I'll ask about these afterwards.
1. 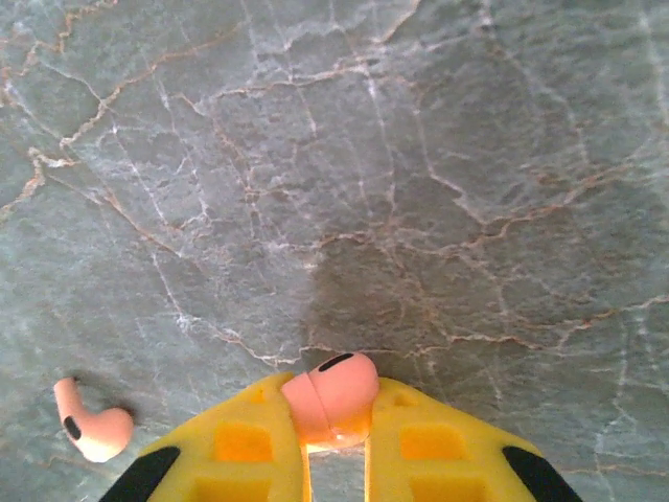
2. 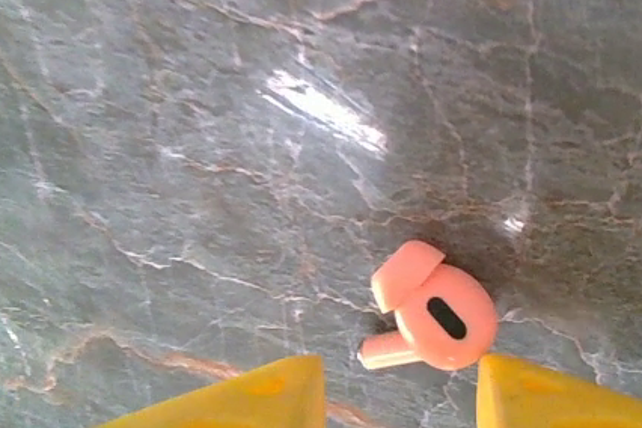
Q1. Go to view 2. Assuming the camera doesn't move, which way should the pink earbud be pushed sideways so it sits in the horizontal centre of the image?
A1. Left

